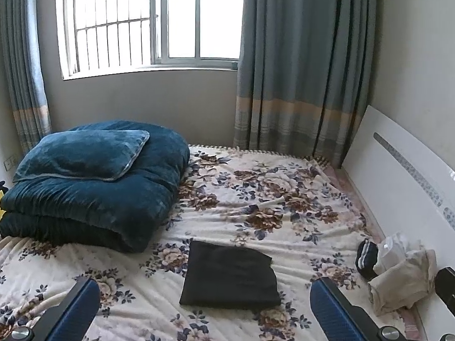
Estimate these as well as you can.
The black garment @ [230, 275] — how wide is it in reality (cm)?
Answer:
30.8 cm
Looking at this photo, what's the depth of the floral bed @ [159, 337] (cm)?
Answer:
66.2 cm
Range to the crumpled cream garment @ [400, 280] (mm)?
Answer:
677 mm
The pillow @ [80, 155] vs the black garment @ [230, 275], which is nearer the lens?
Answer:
the black garment
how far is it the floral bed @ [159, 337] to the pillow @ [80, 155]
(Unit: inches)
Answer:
31.9 in
